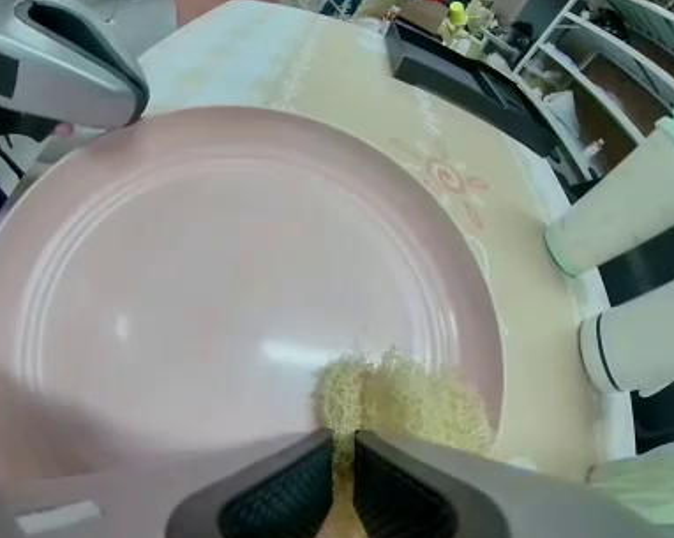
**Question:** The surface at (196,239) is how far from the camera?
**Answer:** about 13.3 cm

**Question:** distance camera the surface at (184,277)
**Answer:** about 12.2 cm

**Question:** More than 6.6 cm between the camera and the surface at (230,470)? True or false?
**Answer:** true

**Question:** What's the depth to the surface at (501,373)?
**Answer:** about 11.1 cm

